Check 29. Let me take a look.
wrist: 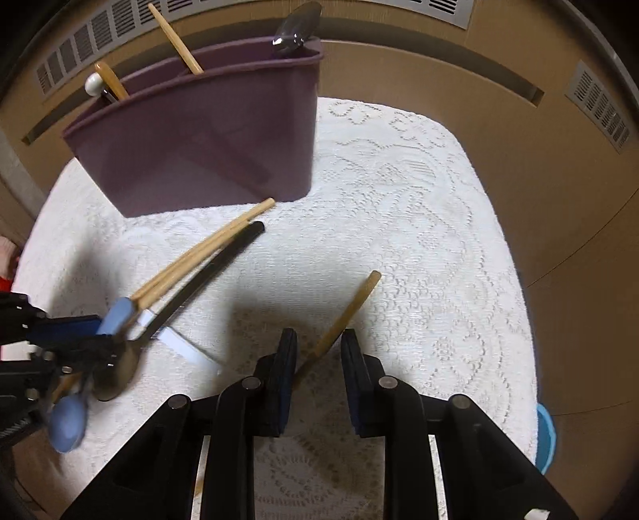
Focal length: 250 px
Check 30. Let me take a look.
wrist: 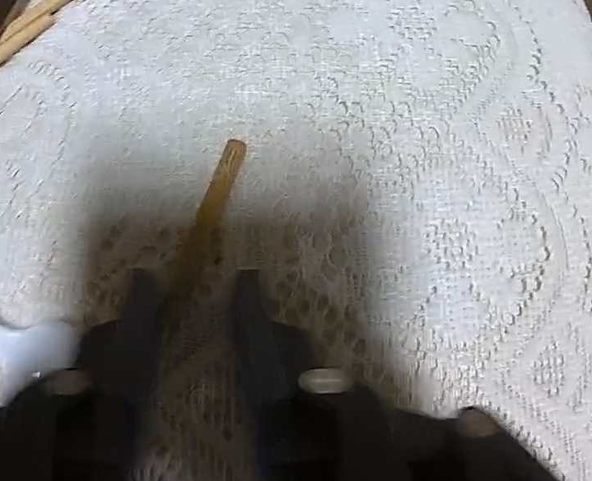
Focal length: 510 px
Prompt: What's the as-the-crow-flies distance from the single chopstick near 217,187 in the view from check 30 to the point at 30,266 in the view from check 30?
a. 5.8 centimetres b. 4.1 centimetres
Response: a

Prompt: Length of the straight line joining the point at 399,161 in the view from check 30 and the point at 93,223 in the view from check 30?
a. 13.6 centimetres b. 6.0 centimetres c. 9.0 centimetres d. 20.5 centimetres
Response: c

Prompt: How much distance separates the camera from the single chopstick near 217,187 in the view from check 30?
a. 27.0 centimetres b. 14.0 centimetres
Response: b

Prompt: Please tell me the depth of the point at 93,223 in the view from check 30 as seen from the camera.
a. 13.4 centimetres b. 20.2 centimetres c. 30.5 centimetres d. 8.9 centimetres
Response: a

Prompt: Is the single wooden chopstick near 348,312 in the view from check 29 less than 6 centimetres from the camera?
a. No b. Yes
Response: a

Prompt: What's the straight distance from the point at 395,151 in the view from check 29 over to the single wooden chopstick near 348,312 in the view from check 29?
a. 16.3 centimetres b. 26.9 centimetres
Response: a

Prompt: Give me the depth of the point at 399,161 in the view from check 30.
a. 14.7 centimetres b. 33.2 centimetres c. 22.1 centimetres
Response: a

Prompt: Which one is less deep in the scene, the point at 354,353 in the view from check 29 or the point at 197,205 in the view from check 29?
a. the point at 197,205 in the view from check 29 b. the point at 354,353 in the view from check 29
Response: b

